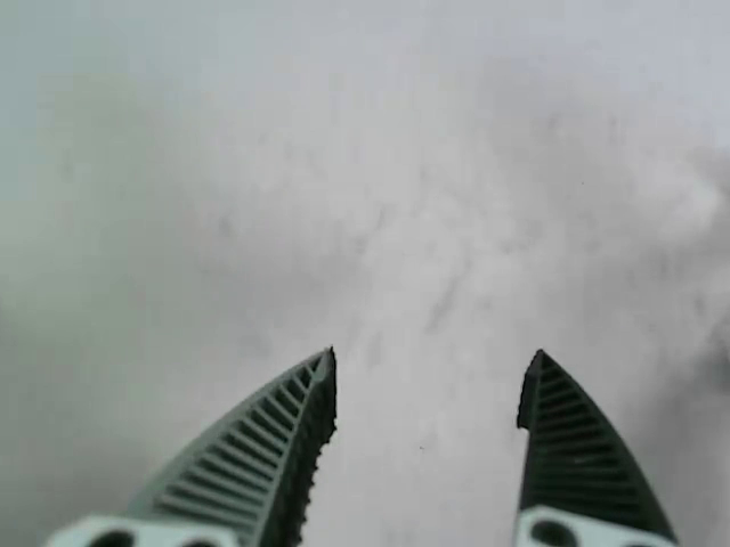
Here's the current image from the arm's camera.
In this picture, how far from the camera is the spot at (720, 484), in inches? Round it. 7 inches.
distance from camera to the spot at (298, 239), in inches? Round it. 8 inches.
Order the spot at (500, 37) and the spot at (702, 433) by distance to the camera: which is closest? The spot at (702, 433).
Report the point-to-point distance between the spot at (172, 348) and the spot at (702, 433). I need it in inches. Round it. 8 inches.
